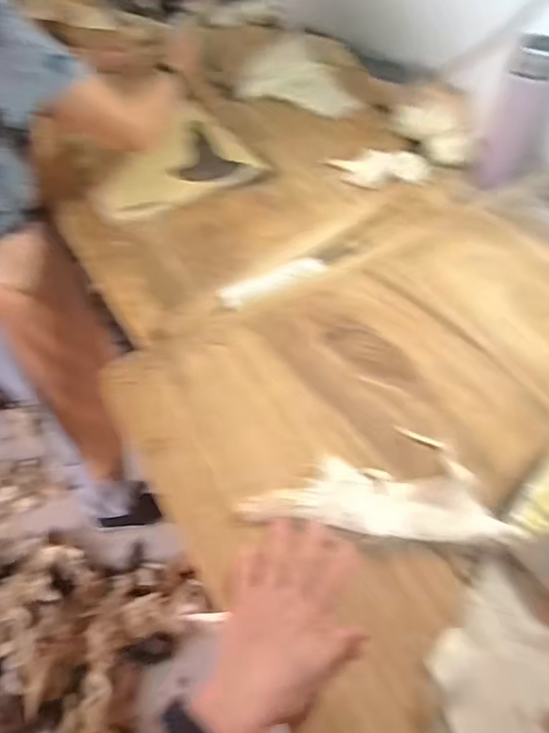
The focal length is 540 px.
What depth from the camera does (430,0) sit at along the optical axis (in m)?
0.887

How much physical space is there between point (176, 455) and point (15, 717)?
43.92 inches

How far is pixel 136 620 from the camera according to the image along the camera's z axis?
134.9cm

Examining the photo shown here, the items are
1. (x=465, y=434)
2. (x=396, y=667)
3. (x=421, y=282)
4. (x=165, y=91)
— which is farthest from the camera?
(x=165, y=91)

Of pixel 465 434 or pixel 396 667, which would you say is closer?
pixel 396 667

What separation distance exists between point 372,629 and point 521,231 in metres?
0.606

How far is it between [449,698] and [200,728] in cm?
20.8

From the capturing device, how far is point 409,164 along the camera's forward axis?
3.002 ft

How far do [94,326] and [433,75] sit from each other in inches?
30.11

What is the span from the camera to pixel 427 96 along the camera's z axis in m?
0.960

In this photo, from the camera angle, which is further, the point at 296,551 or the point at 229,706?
the point at 296,551

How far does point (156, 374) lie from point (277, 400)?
0.143 metres

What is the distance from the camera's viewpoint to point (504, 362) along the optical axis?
65.1cm

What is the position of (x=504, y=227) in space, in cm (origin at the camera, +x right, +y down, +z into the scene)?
(34.1, -20.5, 80.4)

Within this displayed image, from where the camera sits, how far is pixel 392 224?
837 mm

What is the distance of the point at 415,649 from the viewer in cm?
46.0

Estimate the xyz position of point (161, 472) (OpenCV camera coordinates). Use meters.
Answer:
(-0.121, 0.114, 0.571)

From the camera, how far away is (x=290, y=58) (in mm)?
1242

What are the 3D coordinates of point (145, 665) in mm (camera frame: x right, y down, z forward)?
(-316, 736, 1294)

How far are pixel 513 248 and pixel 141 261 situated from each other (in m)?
0.546

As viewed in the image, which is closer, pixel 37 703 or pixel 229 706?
pixel 229 706

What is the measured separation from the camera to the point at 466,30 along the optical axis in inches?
33.76

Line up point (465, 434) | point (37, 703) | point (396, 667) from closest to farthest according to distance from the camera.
point (396, 667), point (465, 434), point (37, 703)
